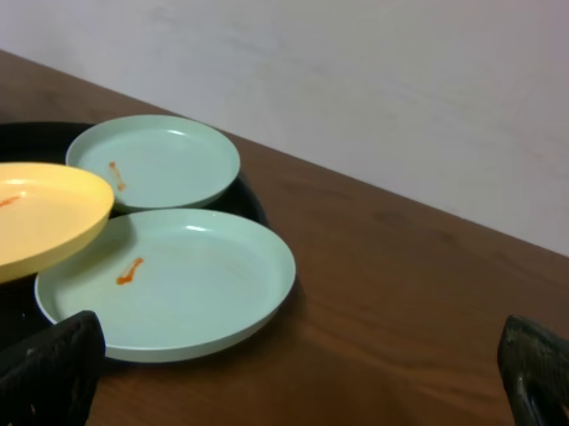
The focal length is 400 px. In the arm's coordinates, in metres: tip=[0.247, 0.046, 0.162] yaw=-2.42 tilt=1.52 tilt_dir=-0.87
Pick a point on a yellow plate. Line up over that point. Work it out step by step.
Yellow plate: at (0, 217)
Where the gripper would land: below the picture
Offset right in the picture: about -0.219 m
Offset up in the picture: about 0.216 m
Picture right, in the arm's axes = (cos(yaw), sin(yaw)) = (cos(-2.42), sin(-2.42)) = (-0.751, -0.661)
Picture up, in the arm's axes = (-sin(yaw), cos(yaw)) = (0.661, -0.751)
Move = offset right * picture right + offset up * picture up = -0.219 * (-0.751, -0.661) + 0.216 * (0.661, -0.751) = (0.307, -0.017) m
New position = tip + move = (0.247, 0.046) + (0.307, -0.017) = (0.554, 0.029) m
Length of the move = sqrt(0.307^2 + (-0.017)^2) = 0.307 m
Already lined up (within 0.02 m)? 0.307 >= 0.02, so no
